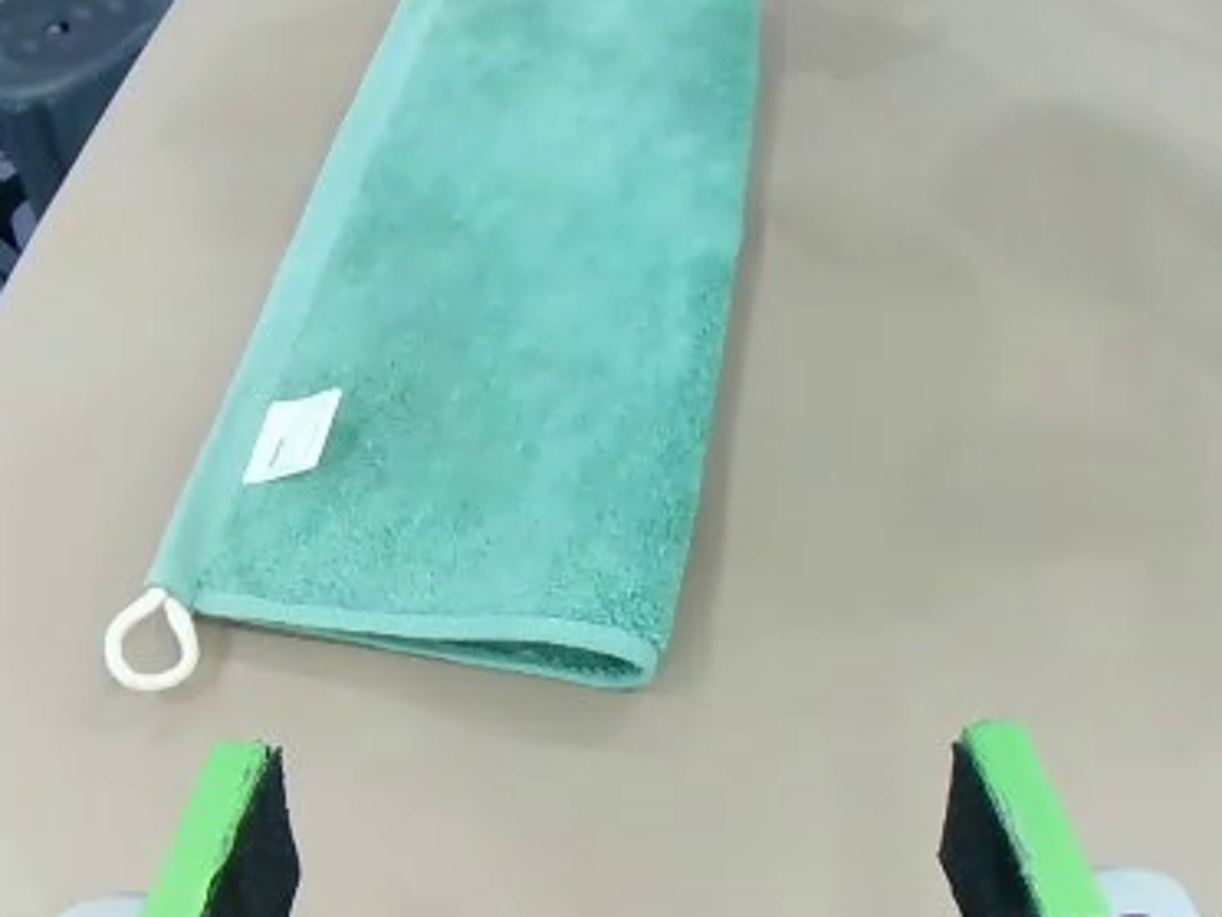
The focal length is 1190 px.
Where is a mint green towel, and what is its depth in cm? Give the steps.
Pixel: (507, 267)
Edge pixels: (271, 301), (718, 373)
Span in pixels = sqrt((718 - 271)^2 + (373 - 301)^2) = 453 px
Physical span ≈ 16.6 cm
Depth = focal length * physical span / span in pixels = 1190 * 16.6 / 453 = 43.6 cm
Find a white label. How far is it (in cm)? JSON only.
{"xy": [297, 428], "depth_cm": 39.4}
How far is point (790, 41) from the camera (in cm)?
53.3
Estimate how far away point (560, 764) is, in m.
0.335
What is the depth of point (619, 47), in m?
0.516
